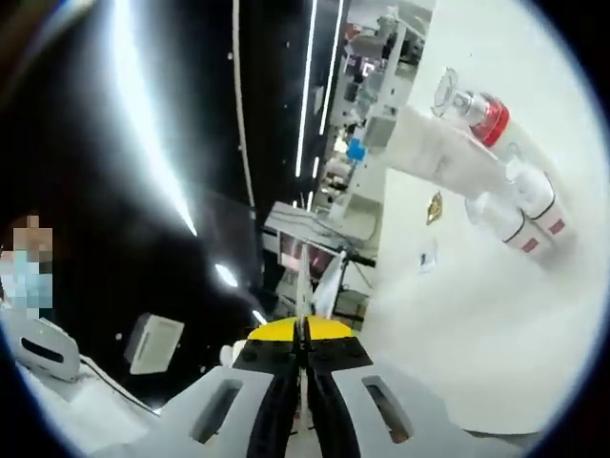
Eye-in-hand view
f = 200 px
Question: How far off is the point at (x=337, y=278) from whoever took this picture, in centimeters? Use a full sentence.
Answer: The depth of the point at (x=337, y=278) is 66.2 cm.

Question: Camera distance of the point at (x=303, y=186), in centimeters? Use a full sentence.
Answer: The point at (x=303, y=186) appears at a camera distance of 543.2 cm.

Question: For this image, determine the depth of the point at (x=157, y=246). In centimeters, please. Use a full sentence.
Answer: The point at (x=157, y=246) is at a depth of 211.2 cm.

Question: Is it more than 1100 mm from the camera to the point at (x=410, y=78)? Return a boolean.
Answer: true

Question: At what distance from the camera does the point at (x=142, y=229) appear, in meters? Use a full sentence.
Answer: The point at (x=142, y=229) appears at a camera distance of 1.847 m.

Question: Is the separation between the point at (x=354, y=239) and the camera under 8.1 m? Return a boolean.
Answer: true

